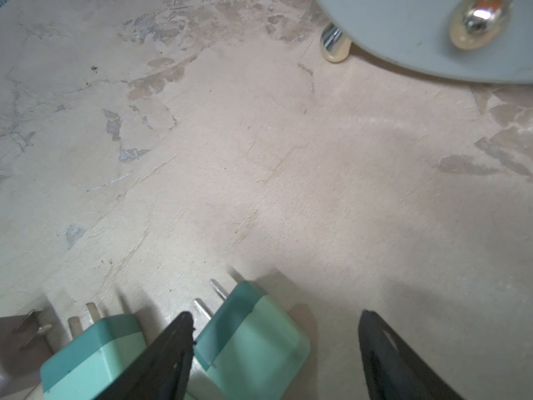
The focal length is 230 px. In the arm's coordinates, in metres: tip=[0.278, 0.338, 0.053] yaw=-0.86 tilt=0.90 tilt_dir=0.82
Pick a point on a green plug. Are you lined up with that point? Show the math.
Green plug: pixel (252, 342)
Going straight down, the gripper lands at: (280, 325)
Error right in the image: about -0.012 m
Error up in the image: about -0.007 m
Image right, in the arm's axes = (cos(yaw), sin(yaw)) = (cos(-0.86), sin(-0.86)) = (0.652, -0.758)
Image up, in the arm's axes = (-sin(yaw), cos(yaw)) = (0.758, 0.652)
Move = error right * image right + error up * image up = -0.012 * (0.652, -0.758) + (-0.007) * (0.758, 0.652) = (-0.013, 0.005) m
Target = tip + move = (0.278, 0.338) + (-0.013, 0.005) = (0.265, 0.343) m
Length of the move = sqrt((-0.013)^2 + 0.005^2) = 0.014 m
Lined up (within 0.02 m)? 0.014 < 0.02, so yes
